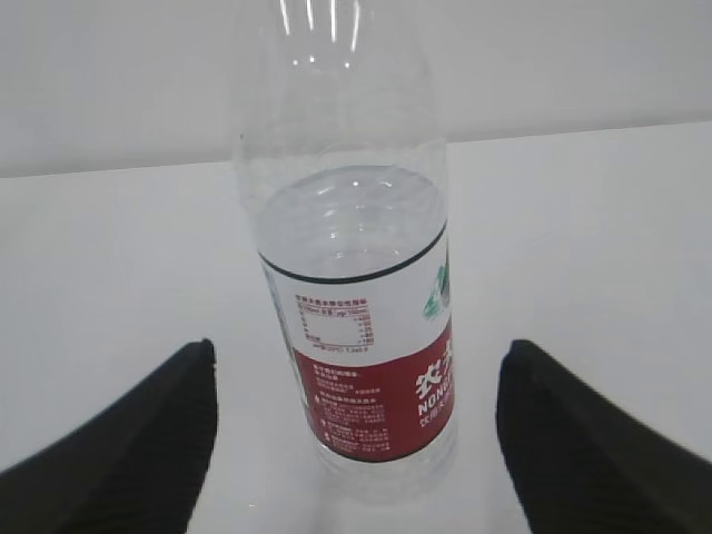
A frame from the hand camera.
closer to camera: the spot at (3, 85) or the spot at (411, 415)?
the spot at (411, 415)
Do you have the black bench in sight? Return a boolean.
false
